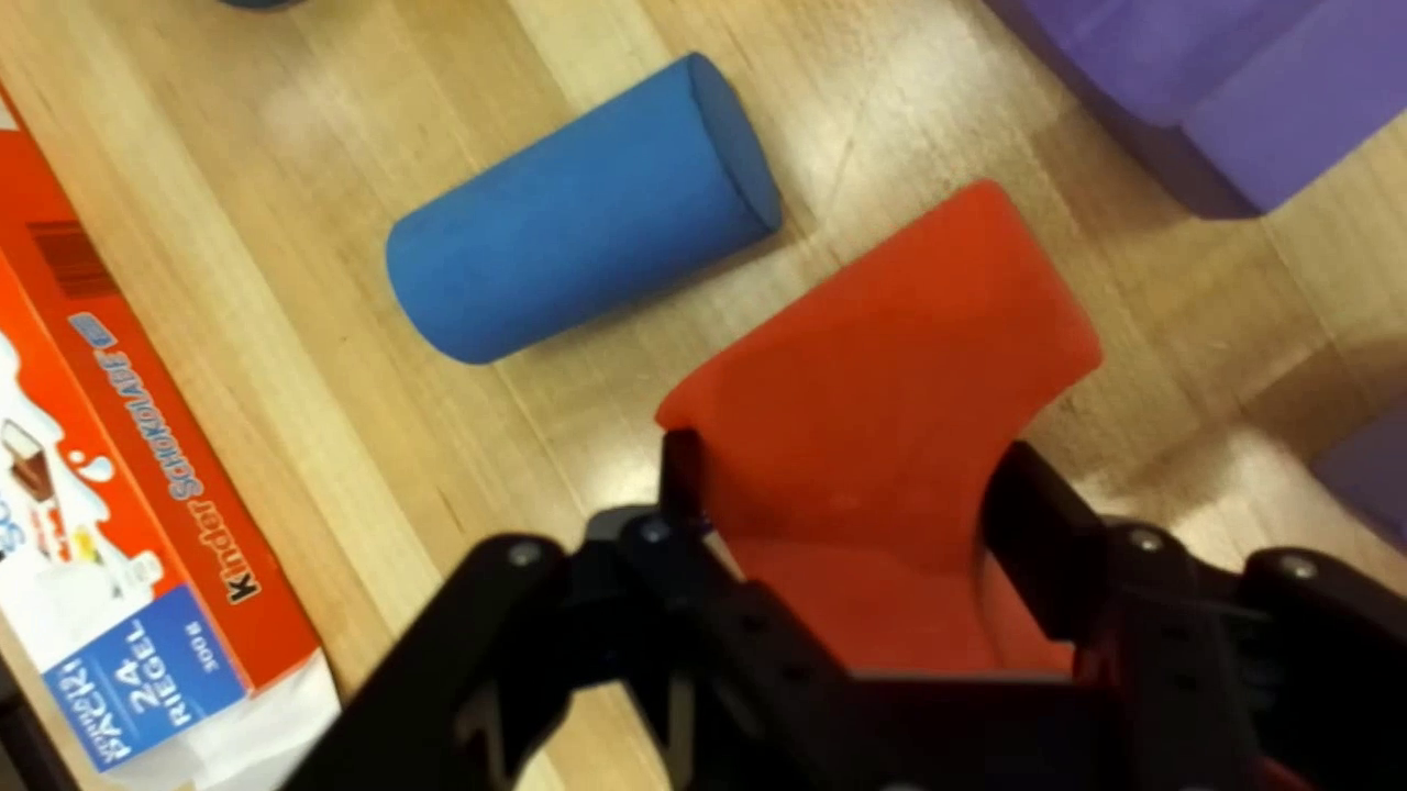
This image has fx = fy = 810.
<question>To widen the gap between the blue cylinder at (583, 209) and the red block at (901, 319) by nudging only the red block at (901, 319), which side of the red block at (901, 319) do you touch, left or right, in the camera's view?</question>
<answer>left</answer>
<question>Suppose a fan blew on the chocolate box at (144, 474) from the side that faces away from the centre of the picture. Which way would it get pushed, left or right?</question>
<answer>right</answer>
<question>If you stuck a marker halfway between the red block at (901, 319) and the blue cylinder at (583, 209), which side of the marker would the red block at (901, 319) be on, left or right?</question>
<answer>right</answer>
<question>Which way should the gripper drift, left or right, to steer clear of the chocolate box at (144, 474)?</question>
<answer>right</answer>
